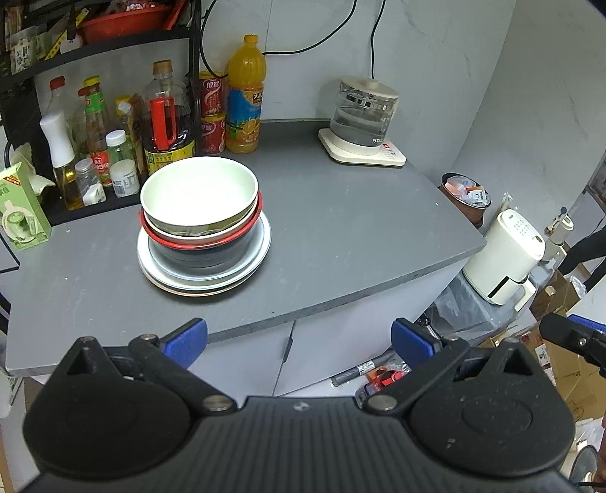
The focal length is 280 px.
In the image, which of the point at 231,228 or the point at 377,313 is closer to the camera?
the point at 231,228

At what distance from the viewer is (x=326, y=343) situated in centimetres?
59.1

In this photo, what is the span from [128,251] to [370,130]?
0.57 metres

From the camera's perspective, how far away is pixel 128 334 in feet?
1.02

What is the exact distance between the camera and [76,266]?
1.177 ft

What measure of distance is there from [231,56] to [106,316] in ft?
1.87

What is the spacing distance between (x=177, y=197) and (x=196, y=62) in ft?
0.77

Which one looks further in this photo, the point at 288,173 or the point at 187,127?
the point at 288,173

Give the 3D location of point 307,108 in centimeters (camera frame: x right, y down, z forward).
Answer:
(2.0, -38.6, 69.5)

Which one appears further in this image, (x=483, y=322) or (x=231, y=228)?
(x=483, y=322)

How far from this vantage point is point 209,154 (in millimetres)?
610

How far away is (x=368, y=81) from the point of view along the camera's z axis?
0.57m

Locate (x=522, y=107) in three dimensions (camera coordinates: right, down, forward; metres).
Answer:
(0.874, -0.568, 0.737)

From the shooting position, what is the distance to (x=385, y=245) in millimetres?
499

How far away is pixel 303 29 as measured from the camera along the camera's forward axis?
1.681 feet

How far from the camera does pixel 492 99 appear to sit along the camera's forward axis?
2.788ft

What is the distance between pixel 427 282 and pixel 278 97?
0.57 m

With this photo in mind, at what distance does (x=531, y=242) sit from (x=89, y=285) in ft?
3.42

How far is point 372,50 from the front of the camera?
0.61m

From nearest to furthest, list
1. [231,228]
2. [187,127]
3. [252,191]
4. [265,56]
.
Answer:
[231,228] < [252,191] < [187,127] < [265,56]

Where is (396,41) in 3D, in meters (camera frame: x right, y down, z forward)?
(0.275, -0.596, 0.603)

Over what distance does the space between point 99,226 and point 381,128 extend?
64.8 cm

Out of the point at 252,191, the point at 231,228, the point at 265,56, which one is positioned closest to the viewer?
the point at 231,228
